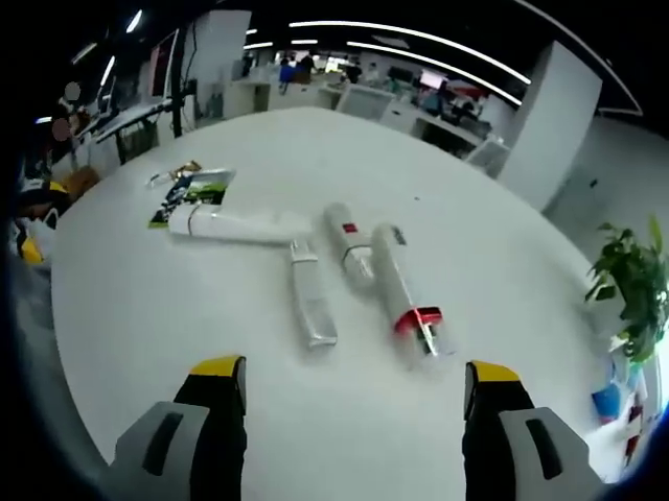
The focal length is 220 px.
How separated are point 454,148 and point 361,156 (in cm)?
306.8

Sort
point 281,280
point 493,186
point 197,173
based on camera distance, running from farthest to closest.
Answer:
point 493,186, point 197,173, point 281,280

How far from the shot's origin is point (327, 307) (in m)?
0.180

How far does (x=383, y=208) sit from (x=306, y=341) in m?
0.249

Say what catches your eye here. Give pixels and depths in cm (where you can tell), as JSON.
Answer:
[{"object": "red band", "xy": [418, 317]}, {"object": "longest tube", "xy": [233, 224], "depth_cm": 23.1}, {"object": "flat squeeze tube", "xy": [312, 301], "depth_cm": 17.9}]

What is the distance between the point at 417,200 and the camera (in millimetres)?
398

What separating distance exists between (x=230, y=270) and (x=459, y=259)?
31.0 centimetres

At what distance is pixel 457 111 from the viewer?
2.826 m

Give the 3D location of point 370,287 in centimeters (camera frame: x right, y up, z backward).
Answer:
(2.5, -3.0, -23.7)

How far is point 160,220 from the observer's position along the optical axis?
9.12 inches

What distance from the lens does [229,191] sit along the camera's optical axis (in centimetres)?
30.5

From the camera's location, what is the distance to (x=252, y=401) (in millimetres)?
136

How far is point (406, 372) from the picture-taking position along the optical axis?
0.179 metres

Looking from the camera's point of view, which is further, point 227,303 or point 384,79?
point 384,79

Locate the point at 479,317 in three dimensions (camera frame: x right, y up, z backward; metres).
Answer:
(0.167, -0.073, -0.238)

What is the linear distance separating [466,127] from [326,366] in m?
4.011

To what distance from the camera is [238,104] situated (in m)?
2.684

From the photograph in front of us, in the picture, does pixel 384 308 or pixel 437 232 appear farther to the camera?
pixel 437 232
